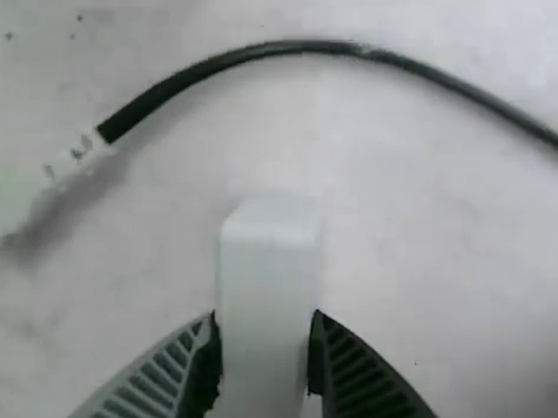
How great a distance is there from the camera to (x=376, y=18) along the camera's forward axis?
120 mm

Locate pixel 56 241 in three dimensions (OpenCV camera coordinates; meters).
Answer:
(-0.058, 0.008, 0.136)

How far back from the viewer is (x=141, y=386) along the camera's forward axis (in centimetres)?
9.7

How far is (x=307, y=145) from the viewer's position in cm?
12.9

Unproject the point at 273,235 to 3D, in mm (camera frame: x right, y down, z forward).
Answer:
(-1, 5, 109)

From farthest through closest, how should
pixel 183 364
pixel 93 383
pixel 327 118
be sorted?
pixel 93 383 > pixel 327 118 > pixel 183 364

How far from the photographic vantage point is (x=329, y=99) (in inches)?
4.94

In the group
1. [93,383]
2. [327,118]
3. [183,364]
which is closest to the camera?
[183,364]

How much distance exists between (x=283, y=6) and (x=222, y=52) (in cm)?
1.7

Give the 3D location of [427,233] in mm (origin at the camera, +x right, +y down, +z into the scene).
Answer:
(38, 6, 136)

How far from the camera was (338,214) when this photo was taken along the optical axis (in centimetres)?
13.4

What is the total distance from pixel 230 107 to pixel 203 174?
0.70 inches

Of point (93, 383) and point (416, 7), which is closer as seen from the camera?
point (416, 7)

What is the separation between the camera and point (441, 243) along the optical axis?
13.7 cm

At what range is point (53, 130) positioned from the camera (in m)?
0.13

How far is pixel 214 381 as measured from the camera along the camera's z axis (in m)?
0.12

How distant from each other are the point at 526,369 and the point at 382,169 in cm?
7.3

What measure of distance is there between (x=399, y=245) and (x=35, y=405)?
0.12 metres

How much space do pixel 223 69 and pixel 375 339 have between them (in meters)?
0.08

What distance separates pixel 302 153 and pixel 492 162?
4.6 centimetres

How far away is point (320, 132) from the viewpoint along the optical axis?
0.13 meters

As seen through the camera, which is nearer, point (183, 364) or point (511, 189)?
point (183, 364)

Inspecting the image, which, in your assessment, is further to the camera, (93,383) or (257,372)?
(93,383)
